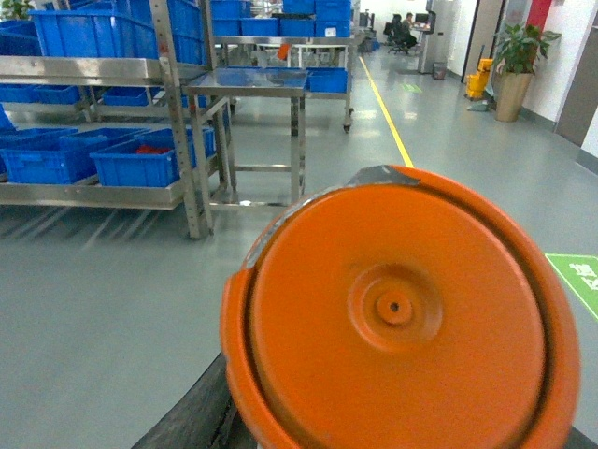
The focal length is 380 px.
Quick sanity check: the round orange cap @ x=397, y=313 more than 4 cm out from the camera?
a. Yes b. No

a. Yes

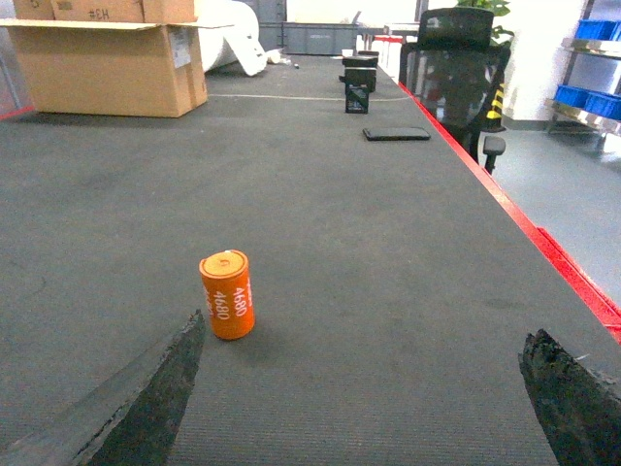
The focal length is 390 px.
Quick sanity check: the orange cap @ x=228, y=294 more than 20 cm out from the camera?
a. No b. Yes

b. Yes

